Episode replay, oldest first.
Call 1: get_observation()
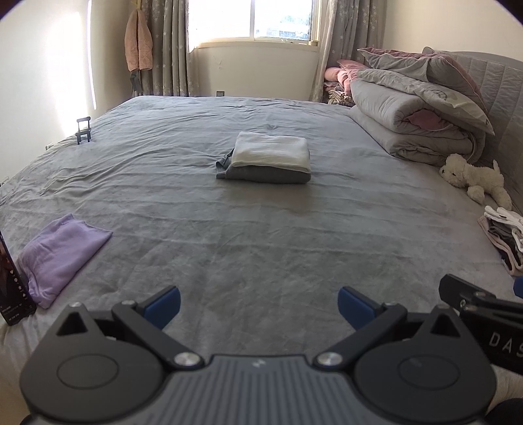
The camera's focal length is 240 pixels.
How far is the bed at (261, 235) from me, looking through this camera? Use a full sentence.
The depth of the bed at (261, 235) is 42.3 cm.
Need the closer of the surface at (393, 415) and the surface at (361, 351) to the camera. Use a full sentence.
Between the surface at (361, 351) and the surface at (393, 415), the nearer to the camera turns out to be the surface at (393, 415).
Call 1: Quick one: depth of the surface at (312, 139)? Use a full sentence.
The camera sees the surface at (312, 139) at a depth of 85.0 cm.
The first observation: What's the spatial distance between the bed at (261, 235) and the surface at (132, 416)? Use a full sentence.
Measured in 3D, the distance from the bed at (261, 235) to the surface at (132, 416) is 38.9 cm.
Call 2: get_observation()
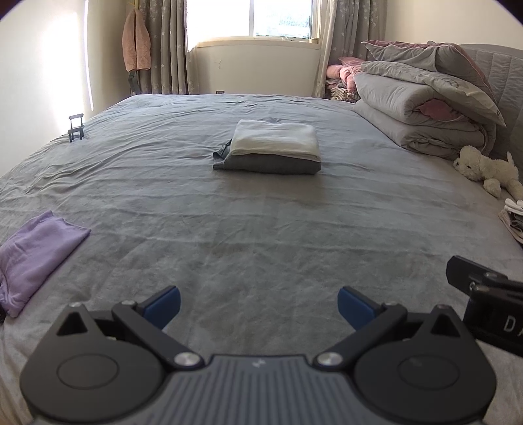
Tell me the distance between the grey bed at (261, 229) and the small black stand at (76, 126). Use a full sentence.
As the crow flies, the grey bed at (261, 229) to the small black stand at (76, 126) is 102.1 cm.
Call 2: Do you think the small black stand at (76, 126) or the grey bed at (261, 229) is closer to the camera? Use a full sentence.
Of the grey bed at (261, 229) and the small black stand at (76, 126), the one nearer the lens is the grey bed.
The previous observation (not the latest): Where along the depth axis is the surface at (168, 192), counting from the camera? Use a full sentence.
The distance between the camera and the surface at (168, 192) comes out to 52.3 cm.
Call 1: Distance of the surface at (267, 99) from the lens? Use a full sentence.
Along the camera's viewing axis, the surface at (267, 99) is 140.9 cm out.
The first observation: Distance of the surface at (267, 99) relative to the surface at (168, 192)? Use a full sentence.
From the surface at (168, 192) to the surface at (267, 99) it is 118.9 cm.
